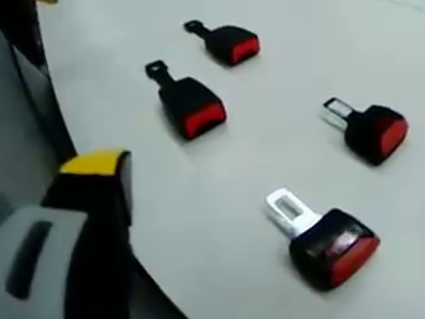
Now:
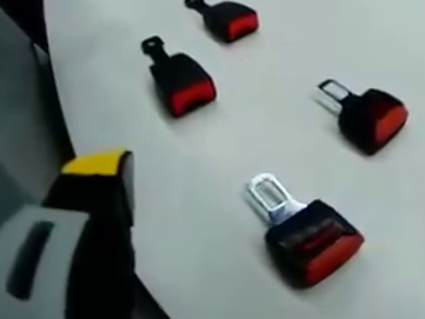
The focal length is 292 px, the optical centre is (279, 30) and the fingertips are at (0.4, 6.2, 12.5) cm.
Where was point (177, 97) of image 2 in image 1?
[189, 120]
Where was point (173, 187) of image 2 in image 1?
[193, 206]
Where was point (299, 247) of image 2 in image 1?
[324, 253]
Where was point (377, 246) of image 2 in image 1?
[390, 247]
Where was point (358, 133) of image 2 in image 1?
[363, 146]
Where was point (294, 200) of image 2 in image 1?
[311, 211]
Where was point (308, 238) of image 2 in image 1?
[331, 244]
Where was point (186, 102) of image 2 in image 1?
[198, 125]
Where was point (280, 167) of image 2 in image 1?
[294, 182]
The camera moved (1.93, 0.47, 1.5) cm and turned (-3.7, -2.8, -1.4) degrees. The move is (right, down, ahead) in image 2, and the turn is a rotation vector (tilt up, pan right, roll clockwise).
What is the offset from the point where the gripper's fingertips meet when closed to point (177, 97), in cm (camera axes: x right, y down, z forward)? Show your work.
In image 1: (189, 120)
Lens distortion: large, but it mostly cancels out here
With the camera's turn undone = (189, 120) rotated by (3.7, 2.8, 1.4) degrees = (204, 97)
Parallax in x = 204 - 177 = 27 px
Pixels from centre = 204 - 279 = -75 px
Depth = (focal length · move right - pixels from centre · move ahead) / parallax = (292 · 1.93 - (-75) · 1.5) / 27 = (563.56 - (-112.5)) / 27 = 676.06 / 27 = 25.0 cm
Right of the camera ≈ -9.3 cm
Down from the camera ≈ 6.1 cm
From the fingertips = (right, down, depth) - fingertips = (-9.3, 6.1, 25.0) - (0.4, 6.2, 12.5) = (-9.7, -0.1, 12.5) cm
Between the fingers? no
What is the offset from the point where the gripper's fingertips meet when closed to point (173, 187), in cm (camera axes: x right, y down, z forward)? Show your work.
In image 1: (193, 206)
Lens distortion: large, but it mostly cancels out here
With the camera's turn undone = (193, 206) rotated by (3.7, 2.8, 1.4) degrees = (207, 177)
Parallax in x = 207 - 173 = 34 px
Pixels from centre = 207 - 279 = -72 px
Depth = (focal length · move right - pixels from centre · move ahead) / parallax = (292 · 1.93 - (-72) · 1.5) / 34 = (563.56 - (-108)) / 34 = 671.56 / 34 = 19.8 cm
Right of the camera ≈ -8.5 cm
Down from the camera ≈ 12.6 cm
From the fingertips = (right, down, depth) - fingertips = (-8.5, 12.6, 19.8) - (0.4, 6.2, 12.5) = (-8.9, 6.4, 7.3) cm
Between the fingers? no
